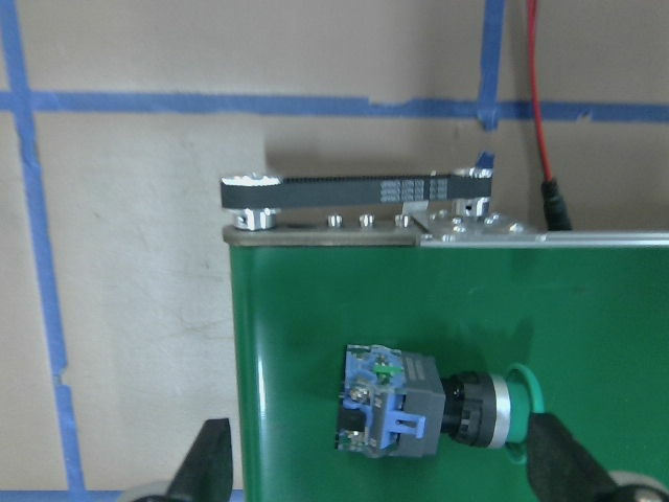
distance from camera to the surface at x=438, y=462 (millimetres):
228
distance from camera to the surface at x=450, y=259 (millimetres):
202
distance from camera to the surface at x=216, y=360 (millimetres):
286
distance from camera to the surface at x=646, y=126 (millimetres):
262
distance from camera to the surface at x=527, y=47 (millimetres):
249
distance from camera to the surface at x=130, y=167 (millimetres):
256
